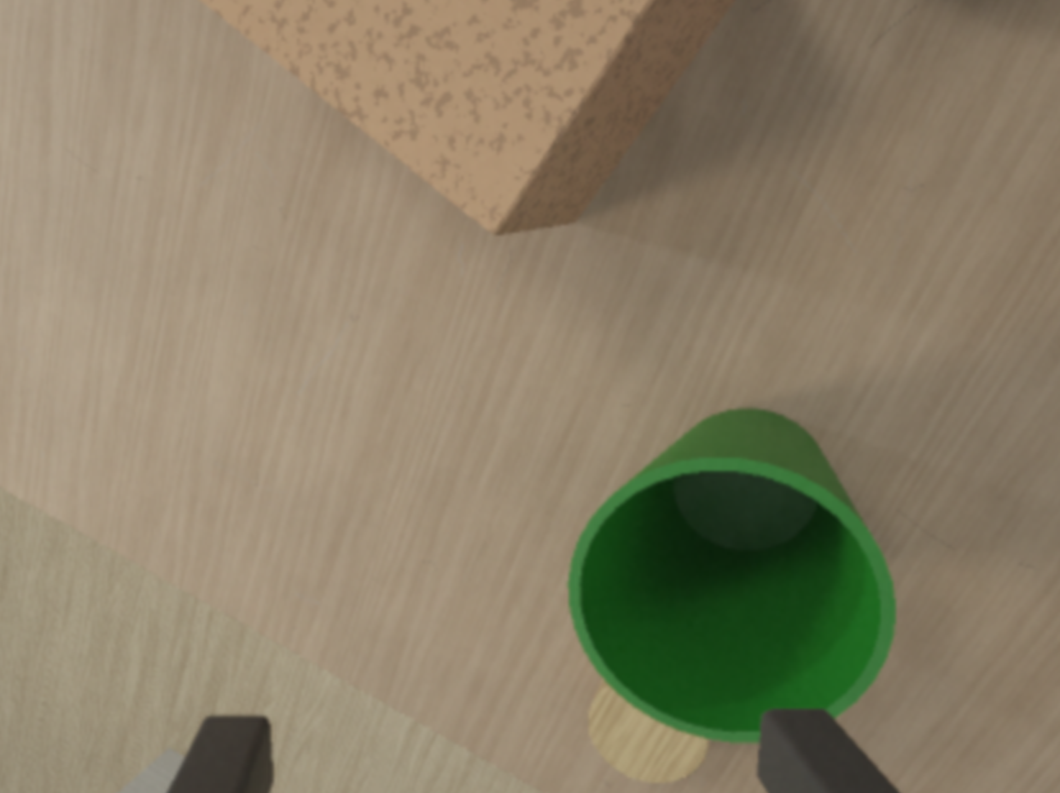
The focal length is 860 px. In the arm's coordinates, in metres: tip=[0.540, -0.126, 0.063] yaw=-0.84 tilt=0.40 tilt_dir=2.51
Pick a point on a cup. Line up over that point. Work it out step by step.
Cup: at (733, 581)
Going straight down, the gripper lands at: (654, 478)
Error right in the picture ≈ 0.020 m
Error up in the picture ≈ -0.051 m
Picture right, in the arm's axes = (cos(yaw), sin(yaw)) = (cos(-0.84), sin(-0.84)) = (0.667, -0.745)
Picture up, in the arm's axes = (-sin(yaw), cos(yaw)) = (0.745, 0.667)
Move = error right × picture right + error up × picture up = 0.020 × (0.667, -0.745) + (-0.051) × (0.745, 0.667) = (-0.025, -0.049) m
Target = tip + move = (0.540, -0.126) + (-0.025, -0.049) = (0.515, -0.175) m
Distance to move = √((-0.025)² + (-0.049)²) = 0.055 m
Lined up already (within 0.02 m)? 0.055 ≥ 0.02, so no
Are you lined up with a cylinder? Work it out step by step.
Cylinder: at (641, 740)
Going straight down, the gripper lands at: (654, 478)
Error right in the picture ≈ -0.004 m
Error up in the picture ≈ -0.116 m
Picture right, in the arm's axes = (cos(yaw), sin(yaw)) = (cos(-0.84), sin(-0.84)) = (0.667, -0.745)
Picture up, in the arm's axes = (-sin(yaw), cos(yaw)) = (0.745, 0.667)
Move = error right × picture right + error up × picture up = -0.004 × (0.667, -0.745) + (-0.116) × (0.745, 0.667) = (-0.089, -0.074) m
Target = tip + move = (0.540, -0.126) + (-0.089, -0.074) = (0.451, -0.200) m
Distance to move = √((-0.089)² + (-0.074)²) = 0.116 m
Lined up (within 0.02 m)? 0.116 ≥ 0.02, so no
